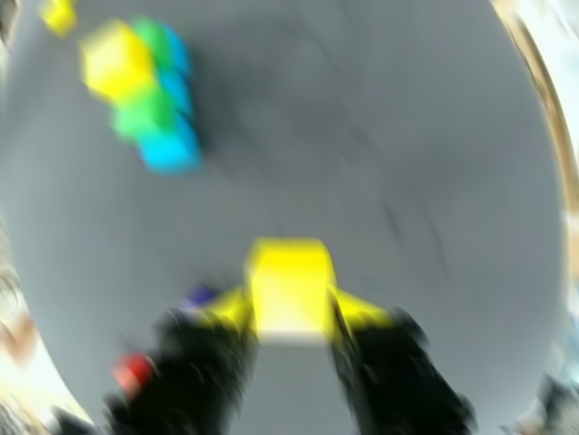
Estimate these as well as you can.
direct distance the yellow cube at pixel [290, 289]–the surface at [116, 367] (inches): 11
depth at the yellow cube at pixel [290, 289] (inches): 4
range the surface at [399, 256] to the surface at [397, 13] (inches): 8
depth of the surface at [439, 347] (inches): 8
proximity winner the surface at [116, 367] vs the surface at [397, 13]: surface at [397, 13]
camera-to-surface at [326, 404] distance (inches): 8
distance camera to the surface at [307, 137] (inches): 8
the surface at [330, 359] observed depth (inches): 8
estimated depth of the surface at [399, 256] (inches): 8
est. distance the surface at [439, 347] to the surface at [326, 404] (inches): 5
